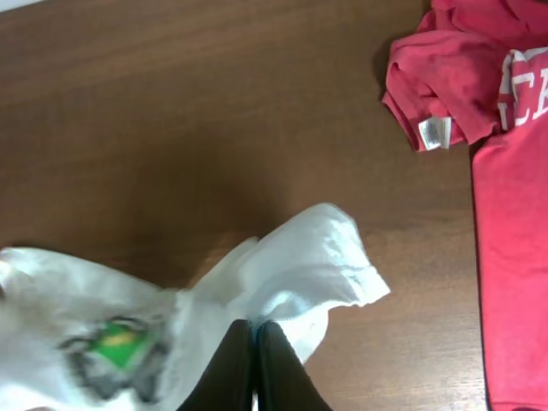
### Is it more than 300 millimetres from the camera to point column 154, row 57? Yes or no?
yes

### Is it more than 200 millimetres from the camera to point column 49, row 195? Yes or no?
yes

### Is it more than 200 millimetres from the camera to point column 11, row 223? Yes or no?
yes

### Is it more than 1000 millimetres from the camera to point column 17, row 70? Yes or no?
no

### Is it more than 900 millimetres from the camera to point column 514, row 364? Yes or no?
no

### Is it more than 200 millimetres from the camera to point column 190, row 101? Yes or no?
yes

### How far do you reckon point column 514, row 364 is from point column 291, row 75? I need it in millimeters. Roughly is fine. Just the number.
421

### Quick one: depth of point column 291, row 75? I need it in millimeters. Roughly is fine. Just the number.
482

